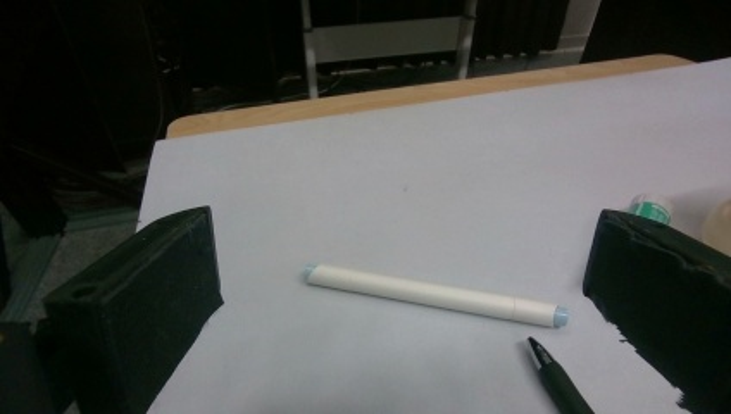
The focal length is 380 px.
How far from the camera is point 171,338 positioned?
0.07 metres

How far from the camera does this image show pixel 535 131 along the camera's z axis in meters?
0.38

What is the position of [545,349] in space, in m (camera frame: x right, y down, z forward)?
(0.094, 0.074, 0.194)

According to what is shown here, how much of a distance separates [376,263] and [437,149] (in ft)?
0.51

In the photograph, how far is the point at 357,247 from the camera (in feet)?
0.83

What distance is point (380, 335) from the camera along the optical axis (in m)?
0.20

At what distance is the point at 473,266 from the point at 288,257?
0.392 feet

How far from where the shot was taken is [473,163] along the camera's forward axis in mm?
335

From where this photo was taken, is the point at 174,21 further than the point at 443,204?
Yes

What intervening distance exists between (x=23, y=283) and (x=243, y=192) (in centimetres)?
110.7

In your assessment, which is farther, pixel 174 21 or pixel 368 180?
pixel 174 21

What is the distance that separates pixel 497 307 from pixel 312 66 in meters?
1.61

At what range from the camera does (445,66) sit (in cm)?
220.5

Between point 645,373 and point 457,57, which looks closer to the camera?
point 645,373

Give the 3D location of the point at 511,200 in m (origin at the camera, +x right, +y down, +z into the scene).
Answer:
(0.114, -0.005, 0.292)

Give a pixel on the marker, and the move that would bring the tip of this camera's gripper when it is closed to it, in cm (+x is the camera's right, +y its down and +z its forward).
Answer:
(435, 294), offset (3.0, 4.1, 9.7)

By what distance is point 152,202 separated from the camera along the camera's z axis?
29.2 cm

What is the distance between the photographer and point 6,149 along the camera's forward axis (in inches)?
39.56
